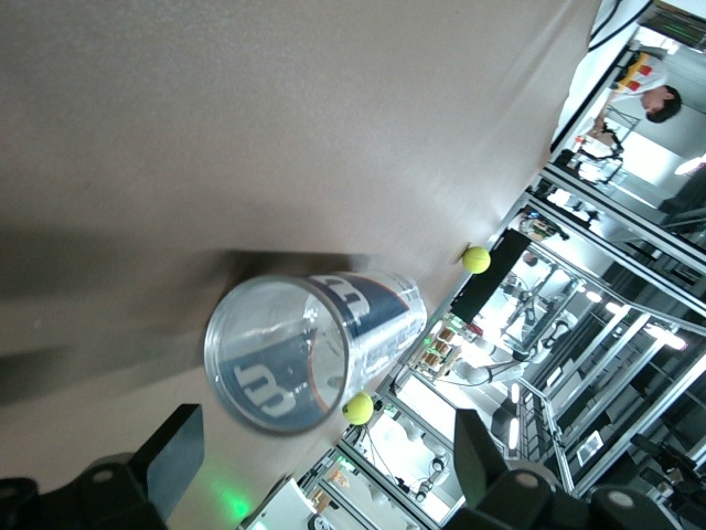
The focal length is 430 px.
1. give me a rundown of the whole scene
A clear plastic container with a blue label and white lettering is on a pale tabletop, with two tennis balls near the table's far edge. Dark gripper fingers show at the bottom of the frame, and a green glow falls on the table. Beyond the table is a lab-like space with metal framing, robot arms, bright lights and a person in a white top.
2. Forward gap along the tool axis between gripper tips and the can at (289, 353)? Measure in inches. Just the number.
3.3
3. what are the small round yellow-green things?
Tennis balls
4. Aligning with the can at (289, 353). Lateral correction? Vertical correction? Measure in inches. Just the number. Use signs: + is right and up.
[-1.1, 0.2]
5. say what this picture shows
A tilted gripper-camera view of a clear plastic container and tennis balls on a pale table, with a robotics workspace behind.
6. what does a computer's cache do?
It keeps recently or often used data close at hand so it can be accessed faster.
